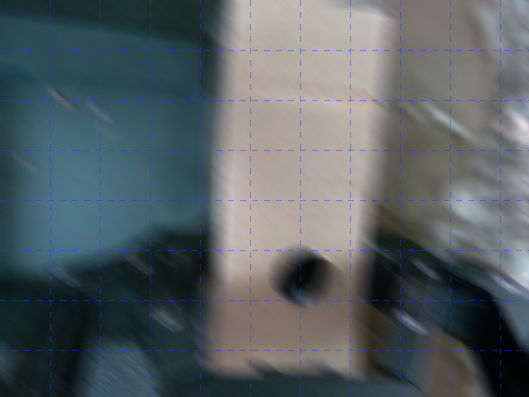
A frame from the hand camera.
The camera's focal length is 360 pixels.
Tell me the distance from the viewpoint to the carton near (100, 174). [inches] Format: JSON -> {"estimate_in": 12.2}
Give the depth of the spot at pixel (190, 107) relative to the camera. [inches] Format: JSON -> {"estimate_in": 12.6}
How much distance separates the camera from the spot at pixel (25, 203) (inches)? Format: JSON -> {"estimate_in": 11.7}
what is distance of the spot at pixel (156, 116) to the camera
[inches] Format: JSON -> {"estimate_in": 12.3}
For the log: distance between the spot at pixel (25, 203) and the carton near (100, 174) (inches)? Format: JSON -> {"estimate_in": 2.6}
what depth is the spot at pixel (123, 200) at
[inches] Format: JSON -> {"estimate_in": 12.5}
